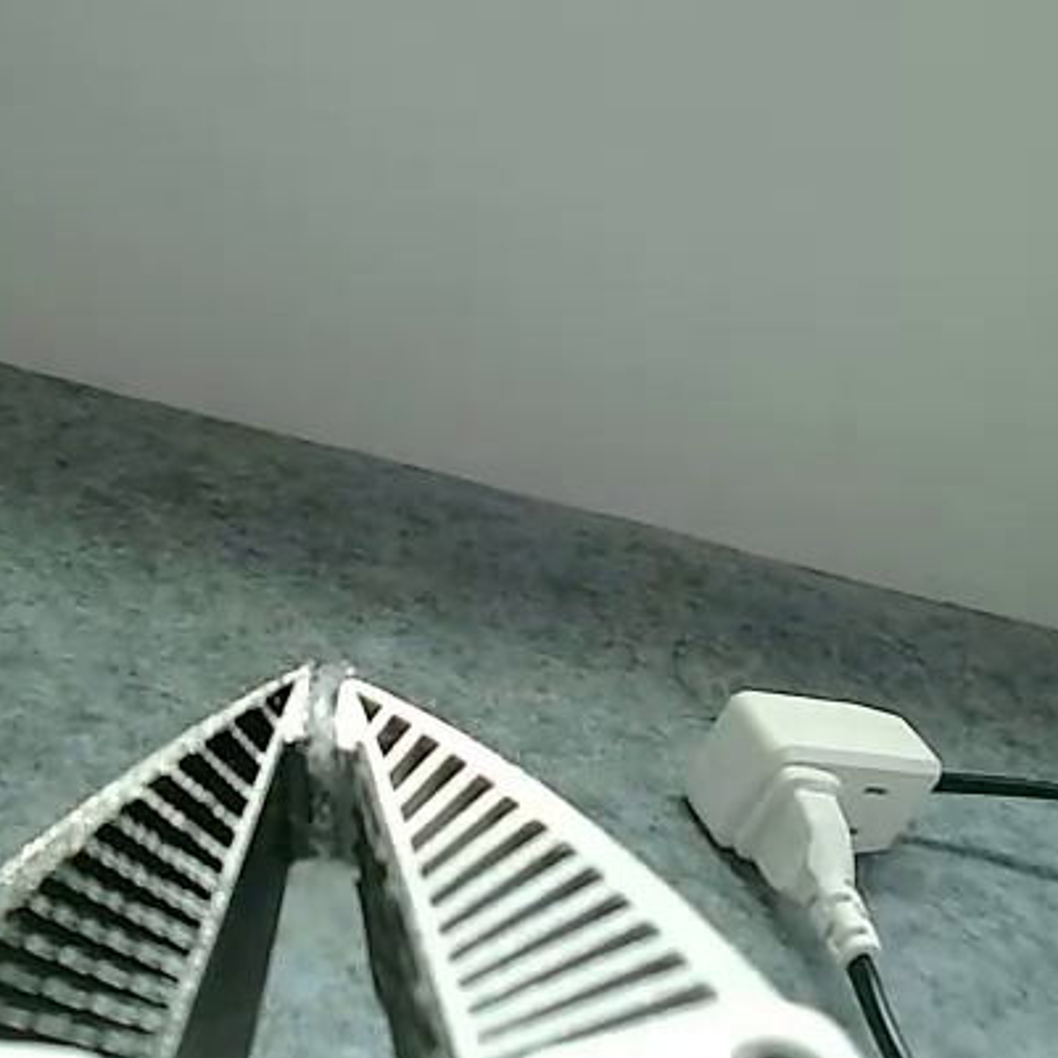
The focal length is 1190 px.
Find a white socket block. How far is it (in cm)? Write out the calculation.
Position in the image: (871, 750)
Edges: (690, 769), (938, 774)
Size in pixels = sqrt((938 - 690)^2 + (774 - 769)^2) = 248 px
Real size: about 5.2 cm
Distance from the camera = focal length * real size / size in pixels = 1190 * 5.2 / 248 = 25.0 cm
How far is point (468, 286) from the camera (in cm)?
35.3
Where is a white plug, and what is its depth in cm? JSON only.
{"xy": [800, 784], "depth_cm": 23.1}
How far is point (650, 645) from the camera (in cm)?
31.8
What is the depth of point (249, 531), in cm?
30.3
